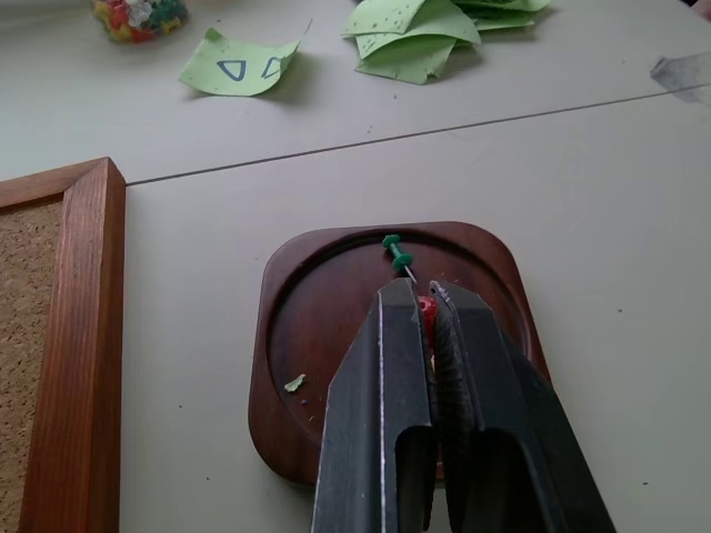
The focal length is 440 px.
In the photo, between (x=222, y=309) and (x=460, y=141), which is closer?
(x=222, y=309)

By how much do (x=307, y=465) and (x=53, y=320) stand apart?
104mm

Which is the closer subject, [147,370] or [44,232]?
[147,370]

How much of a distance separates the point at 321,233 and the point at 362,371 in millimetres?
102

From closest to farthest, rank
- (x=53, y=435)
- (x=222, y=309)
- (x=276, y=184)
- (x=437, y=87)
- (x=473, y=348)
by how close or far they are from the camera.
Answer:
1. (x=473, y=348)
2. (x=53, y=435)
3. (x=222, y=309)
4. (x=276, y=184)
5. (x=437, y=87)

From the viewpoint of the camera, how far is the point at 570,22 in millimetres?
277

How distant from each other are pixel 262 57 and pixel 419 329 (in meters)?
0.245

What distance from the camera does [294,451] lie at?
118mm

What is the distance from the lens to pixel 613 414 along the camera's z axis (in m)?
0.130

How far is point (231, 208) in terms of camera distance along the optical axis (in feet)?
0.628

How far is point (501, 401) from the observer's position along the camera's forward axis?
0.200ft

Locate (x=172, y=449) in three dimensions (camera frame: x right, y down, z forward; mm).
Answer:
(-54, 56, 131)

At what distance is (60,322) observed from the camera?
0.150 metres

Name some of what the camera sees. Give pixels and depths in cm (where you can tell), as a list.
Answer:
- tray (323,323): 14.4 cm
- red pushpin (426,307)

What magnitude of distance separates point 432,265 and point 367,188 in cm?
5.6

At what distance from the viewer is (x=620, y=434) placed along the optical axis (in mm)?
127

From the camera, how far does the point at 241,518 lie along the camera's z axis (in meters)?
0.119

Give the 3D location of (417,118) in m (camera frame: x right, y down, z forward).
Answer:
(0.035, -0.076, 0.225)
